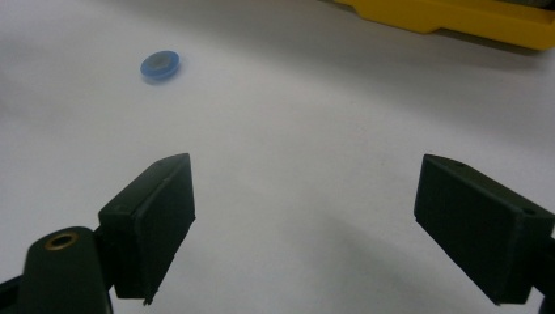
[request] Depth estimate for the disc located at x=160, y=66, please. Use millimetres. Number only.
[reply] 210
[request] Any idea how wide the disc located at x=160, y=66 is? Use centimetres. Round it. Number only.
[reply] 3
